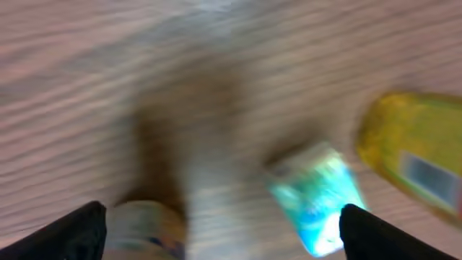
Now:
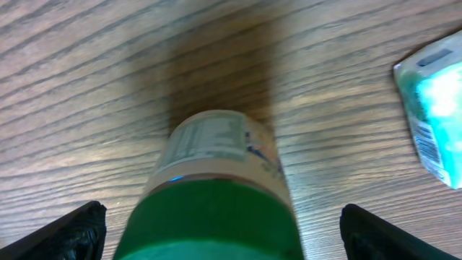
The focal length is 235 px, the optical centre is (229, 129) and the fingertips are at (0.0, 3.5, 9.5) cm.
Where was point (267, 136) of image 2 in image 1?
[177, 220]
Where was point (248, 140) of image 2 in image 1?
[152, 230]
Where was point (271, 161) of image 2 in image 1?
[166, 247]
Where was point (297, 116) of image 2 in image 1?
[212, 201]
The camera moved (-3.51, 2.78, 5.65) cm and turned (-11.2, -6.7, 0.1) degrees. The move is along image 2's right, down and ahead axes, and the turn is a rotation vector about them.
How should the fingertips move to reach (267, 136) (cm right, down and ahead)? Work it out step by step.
Same point in image 1: (177, 220)
Lens distortion: small
Without the rotation = (177, 220) rotated by (11.2, 6.7, -0.1) degrees = (207, 169)
Shift in x = 207 - 267 = -60 px
Pixels from centre = 207 - 229 = -22 px
Depth = (focal length × move right - pixels from centre × move ahead) / shift = (235 × (-3.51) - (-22) × 5.65) / (-60) = (-824.85 - (-124.3)) / (-60) = -700.55 / (-60) = 11.7 cm
Right of the camera = (x - centre x) × depth / focal length = (267 - 229) × 11.7 / 235 = 1.9 cm
Down from the camera = (y - centre y) × depth / focal length = (136 - 129) × 11.7 / 235 = 0.3 cm
Offset = (right, down, depth) - fingertips = (1.9, 0.3, 11.7) - (0.0, 3.5, 9.5) = (1.9, -3.2, 2.2) cm
Between the fingers? no
